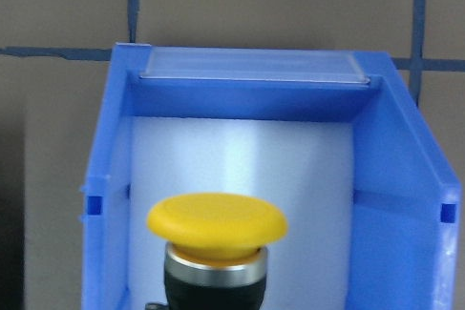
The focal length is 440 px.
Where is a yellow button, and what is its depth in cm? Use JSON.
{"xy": [209, 227], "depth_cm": 13.2}
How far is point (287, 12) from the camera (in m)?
0.365
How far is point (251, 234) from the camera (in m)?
0.132
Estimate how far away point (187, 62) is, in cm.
31.3
